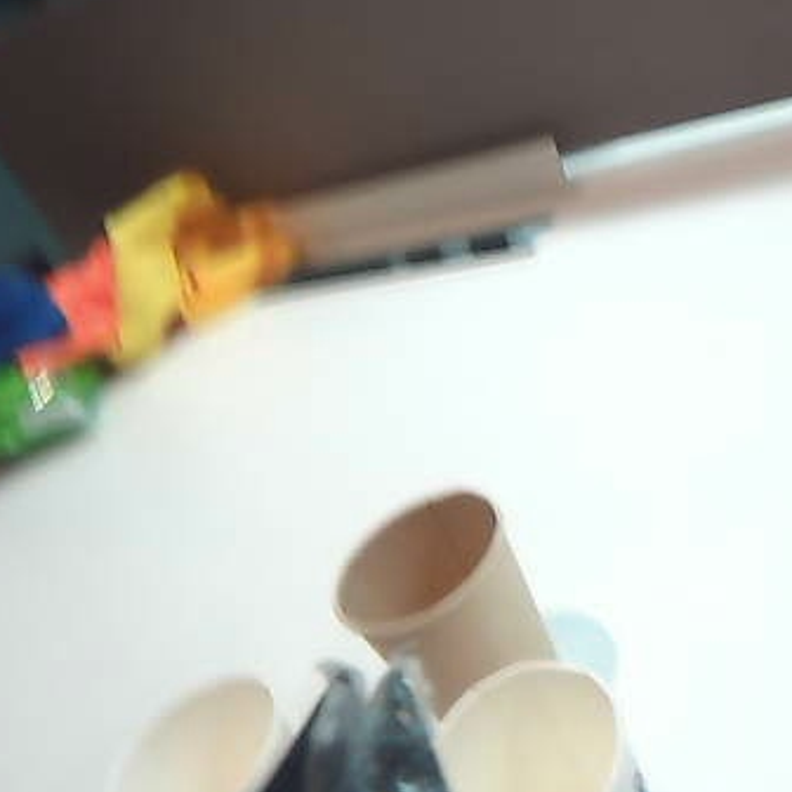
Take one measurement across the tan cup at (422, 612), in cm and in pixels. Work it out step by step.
Physical size ≈ 6.3 cm
Edge pixels: (368, 640), (517, 564)
Size in pixels = √((517 - 368)² + (640 - 564)²) = 167 px
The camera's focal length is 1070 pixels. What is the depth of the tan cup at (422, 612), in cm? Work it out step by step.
Distance = focal length · physical size / size in pixels = 1070 · 6.3 / 167 = 40.4 cm
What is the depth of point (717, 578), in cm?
47.3
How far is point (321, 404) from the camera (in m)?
0.804
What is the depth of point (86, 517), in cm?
81.9
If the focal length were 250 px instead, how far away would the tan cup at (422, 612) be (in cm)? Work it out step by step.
Distance = focal length · physical size / size in pixels = 250 · 6.3 / 167 = 9.4 cm
